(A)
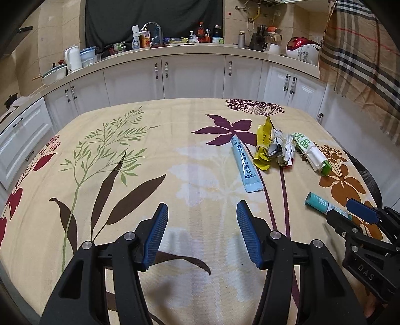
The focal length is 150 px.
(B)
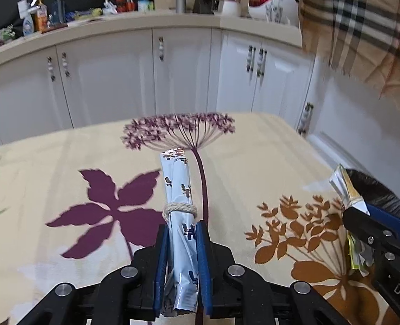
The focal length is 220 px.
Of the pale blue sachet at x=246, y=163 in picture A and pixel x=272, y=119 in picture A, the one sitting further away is pixel x=272, y=119 in picture A.
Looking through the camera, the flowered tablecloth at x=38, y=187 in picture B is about 7.8 in away.
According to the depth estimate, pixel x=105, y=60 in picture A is 27.3 in from the camera.
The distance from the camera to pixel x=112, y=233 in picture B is 6.6 in.
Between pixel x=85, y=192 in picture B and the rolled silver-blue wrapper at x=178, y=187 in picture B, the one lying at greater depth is pixel x=85, y=192 in picture B.
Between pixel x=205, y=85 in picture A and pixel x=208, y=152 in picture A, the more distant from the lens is pixel x=205, y=85 in picture A.
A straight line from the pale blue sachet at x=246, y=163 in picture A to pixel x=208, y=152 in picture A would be 2.3 in long.
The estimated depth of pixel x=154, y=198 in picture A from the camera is 6.4 in.
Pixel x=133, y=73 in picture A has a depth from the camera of 32.4 in.
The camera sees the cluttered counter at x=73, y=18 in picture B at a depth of 38.5 in.
